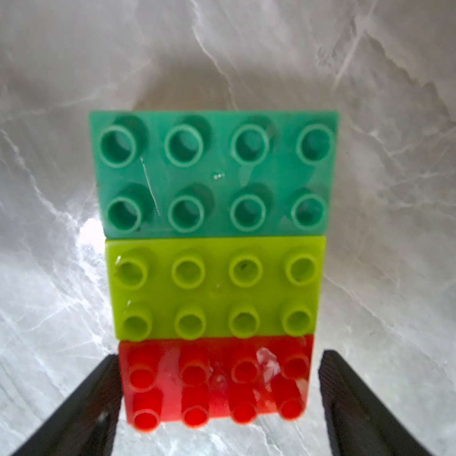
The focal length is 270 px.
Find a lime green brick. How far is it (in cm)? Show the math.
Pixel: (190, 287)
Edge pixels: (110, 291), (320, 285)
Size in the image = sqrt((320 - 110)^2 + (291 - 285)^2) = 210 px
Actual size: about 6.1 cm
Depth = focal length * actual size / size in the image = 270 * 6.1 / 210 = 7.8 cm
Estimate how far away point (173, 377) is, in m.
0.087
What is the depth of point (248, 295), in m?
0.081
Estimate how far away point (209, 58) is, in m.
0.100
